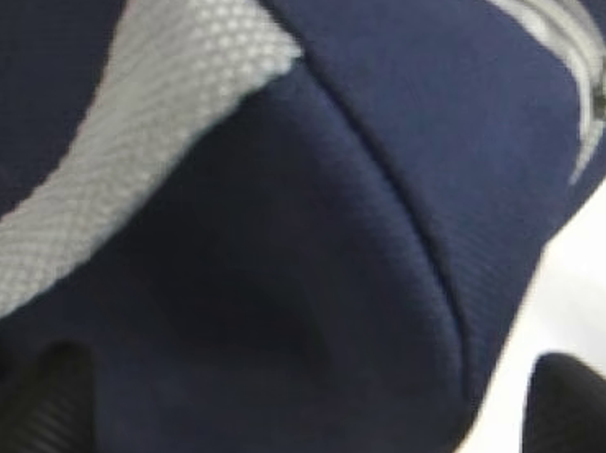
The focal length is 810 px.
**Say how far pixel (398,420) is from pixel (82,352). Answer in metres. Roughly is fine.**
0.05 m.

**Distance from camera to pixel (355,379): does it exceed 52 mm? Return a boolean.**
True

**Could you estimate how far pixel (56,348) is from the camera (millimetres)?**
113 mm.

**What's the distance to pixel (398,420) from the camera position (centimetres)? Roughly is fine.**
11 cm.

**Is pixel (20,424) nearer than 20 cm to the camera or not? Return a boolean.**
True

